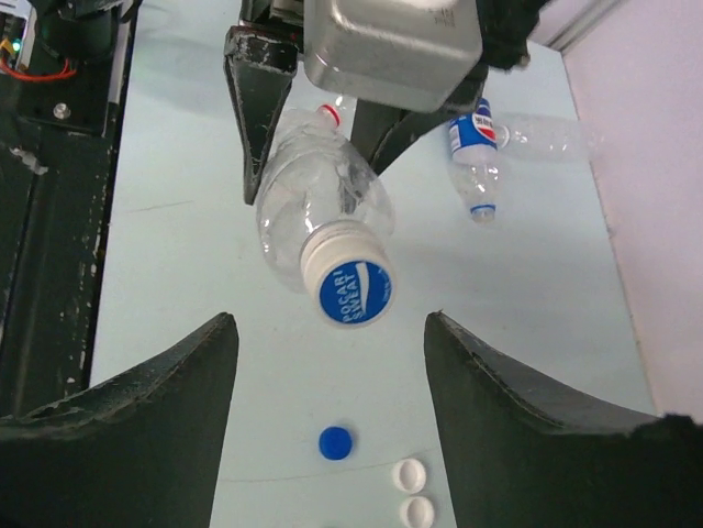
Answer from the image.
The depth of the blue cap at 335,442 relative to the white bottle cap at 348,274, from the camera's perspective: farther.
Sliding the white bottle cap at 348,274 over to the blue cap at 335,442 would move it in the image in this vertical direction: down.
